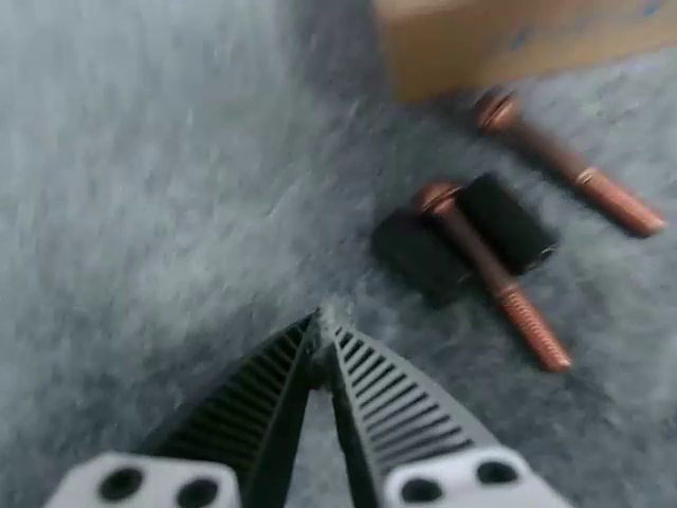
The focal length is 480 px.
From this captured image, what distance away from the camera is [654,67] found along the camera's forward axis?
0.182m

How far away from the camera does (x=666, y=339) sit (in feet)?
0.487

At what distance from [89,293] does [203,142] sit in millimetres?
76

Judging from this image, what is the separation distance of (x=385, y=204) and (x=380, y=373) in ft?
0.282

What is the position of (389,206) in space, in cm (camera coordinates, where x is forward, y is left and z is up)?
(17.8, -1.9, 1.8)

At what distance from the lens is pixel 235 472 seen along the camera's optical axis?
0.267ft

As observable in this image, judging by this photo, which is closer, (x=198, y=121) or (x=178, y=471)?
(x=178, y=471)

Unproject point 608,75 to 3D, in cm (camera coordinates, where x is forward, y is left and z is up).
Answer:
(18.4, -10.4, 6.9)

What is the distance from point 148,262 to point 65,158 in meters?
0.070

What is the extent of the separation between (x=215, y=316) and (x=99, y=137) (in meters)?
0.104

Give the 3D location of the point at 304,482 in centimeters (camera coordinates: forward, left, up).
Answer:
(15.0, 1.1, -7.1)

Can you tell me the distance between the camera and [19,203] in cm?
20.5

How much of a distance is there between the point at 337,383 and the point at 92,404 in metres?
0.108

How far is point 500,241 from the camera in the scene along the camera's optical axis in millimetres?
156

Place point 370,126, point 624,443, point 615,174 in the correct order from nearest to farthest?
1. point 624,443
2. point 615,174
3. point 370,126

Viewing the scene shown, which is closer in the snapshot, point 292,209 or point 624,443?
point 624,443

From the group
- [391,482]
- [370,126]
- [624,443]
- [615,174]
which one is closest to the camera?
[391,482]

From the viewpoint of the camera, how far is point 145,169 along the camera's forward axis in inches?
7.94

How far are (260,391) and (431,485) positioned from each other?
4.2cm

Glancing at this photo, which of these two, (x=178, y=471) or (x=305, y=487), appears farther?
(x=305, y=487)

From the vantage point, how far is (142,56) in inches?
8.92

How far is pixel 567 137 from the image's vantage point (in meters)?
0.177

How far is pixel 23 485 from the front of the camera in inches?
6.43
